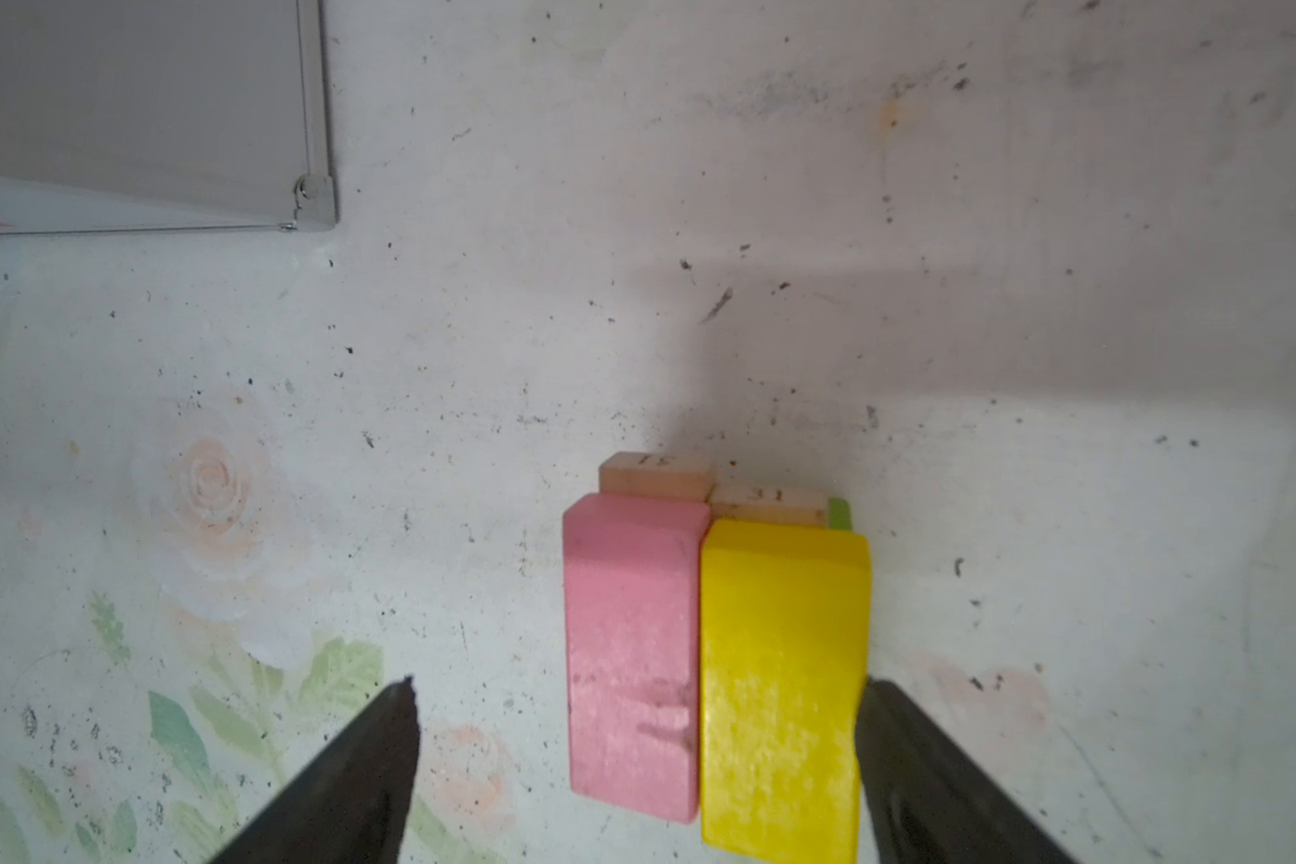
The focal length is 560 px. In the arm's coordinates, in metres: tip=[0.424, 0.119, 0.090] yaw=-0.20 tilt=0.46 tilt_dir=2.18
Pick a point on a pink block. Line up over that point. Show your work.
Pink block: at (634, 541)
Spot straight below the gripper: (660, 657)
Offset right in the picture ≈ -0.006 m
Offset up in the picture ≈ 0.022 m
Picture right, in the arm's axes = (cos(yaw), sin(yaw)) = (cos(-0.20), sin(-0.20)) = (0.980, -0.199)
Picture up, in the arm's axes = (-sin(yaw), cos(yaw)) = (0.199, 0.980)
Move = offset right × picture right + offset up × picture up = -0.006 × (0.980, -0.199) + 0.022 × (0.199, 0.980) = (-0.002, 0.023) m
Target = tip + move = (0.424, 0.119) + (-0.002, 0.023) = (0.422, 0.142) m
Length of the move = √((-0.002)² + 0.023²) = 0.023 m
Lined up before the move (within 0.02 m)? 0.023 ≥ 0.02, so no
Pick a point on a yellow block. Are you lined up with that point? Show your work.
Yellow block: at (783, 586)
Spot straight below the gripper: (660, 657)
Offset right in the picture ≈ 0.022 m
Offset up in the picture ≈ 0.017 m
Picture right, in the arm's axes = (cos(yaw), sin(yaw)) = (cos(-0.20), sin(-0.20)) = (0.980, -0.199)
Picture up, in the arm's axes = (-sin(yaw), cos(yaw)) = (0.199, 0.980)
Move = offset right × picture right + offset up × picture up = 0.022 × (0.980, -0.199) + 0.017 × (0.199, 0.980) = (0.025, 0.012) m
Target = tip + move = (0.424, 0.119) + (0.025, 0.012) = (0.449, 0.131) m
Length of the move = √(0.025² + 0.012²) = 0.028 m
Lined up (within 0.02 m)? 0.028 ≥ 0.02, so no
